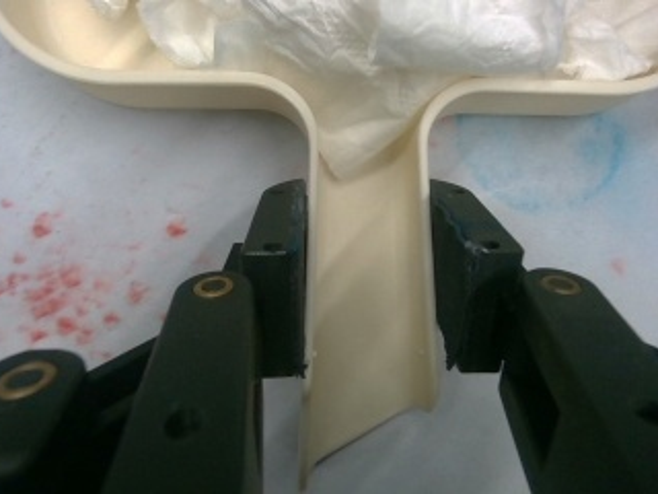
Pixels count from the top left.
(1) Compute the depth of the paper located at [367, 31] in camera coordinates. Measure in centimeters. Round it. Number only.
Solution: 8
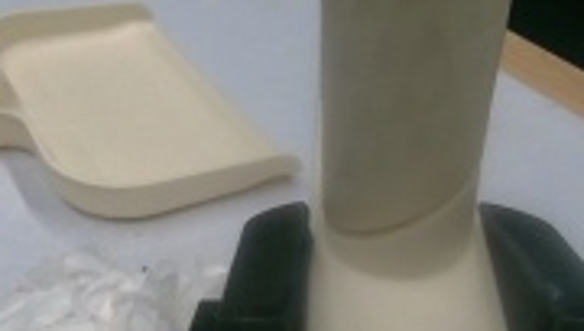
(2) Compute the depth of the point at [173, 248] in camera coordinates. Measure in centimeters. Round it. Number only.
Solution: 28
